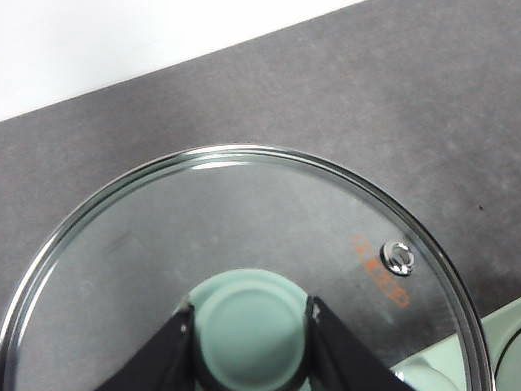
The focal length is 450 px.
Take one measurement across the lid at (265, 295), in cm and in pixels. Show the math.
Physical span: about 15.2 cm
Edge pixels: (15, 295), (466, 295)
Span in pixels = 466 - 15 = 451 px
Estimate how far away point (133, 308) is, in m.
0.382
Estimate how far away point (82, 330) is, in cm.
37.2
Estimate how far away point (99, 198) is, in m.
0.165
